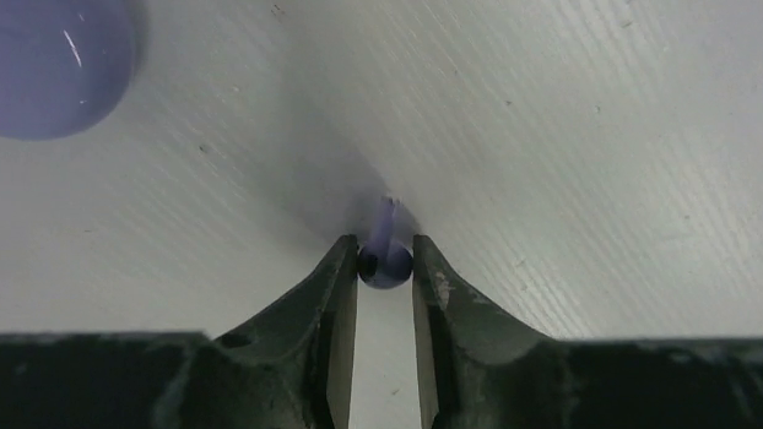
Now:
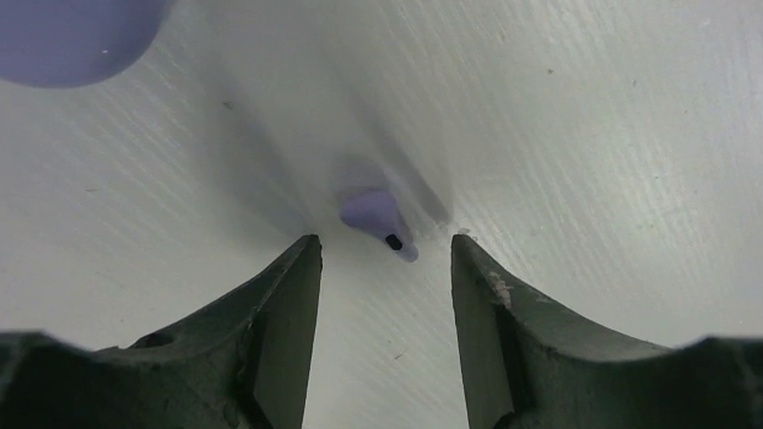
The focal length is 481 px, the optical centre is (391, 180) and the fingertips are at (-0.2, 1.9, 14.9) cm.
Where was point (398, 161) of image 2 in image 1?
[383, 188]
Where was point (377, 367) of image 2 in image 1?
[379, 408]
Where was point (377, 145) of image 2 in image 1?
[362, 175]
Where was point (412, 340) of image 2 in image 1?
[407, 372]
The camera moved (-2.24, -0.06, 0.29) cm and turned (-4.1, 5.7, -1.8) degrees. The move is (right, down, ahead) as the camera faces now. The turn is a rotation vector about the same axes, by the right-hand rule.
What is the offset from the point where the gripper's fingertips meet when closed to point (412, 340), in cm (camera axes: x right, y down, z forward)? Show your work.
Same point in image 1: (407, 372)
Lens distortion: small
Corrected for the turn = (407, 372) rotated by (4.1, -5.7, 1.8) degrees = (354, 333)
Parallax in x = 354 - 412 = -58 px
Pixels from centre = 354 - 391 = -37 px
Depth = (focal length * move right - pixels from centre * move ahead) / parallax = (481 * (-2.24) - (-37) * 0.29) / (-58) = (-1077.44 - (-10.73)) / (-58) = -1066.71 / (-58) = 18.4 cm
Right of the camera = (x - centre x) * depth / focal length = (412 - 391) * 18.4 / 481 = 0.8 cm
Down from the camera = (y - centre y) * depth / focal length = (340 - 180) * 18.4 / 481 = 6.1 cm
From the fingertips = (right, down, depth) - fingertips = (0.8, 6.1, 18.4) - (-0.2, 1.9, 14.9) = (1.0, 4.2, 3.5) cm
Would closing now pinch that exact spot? no
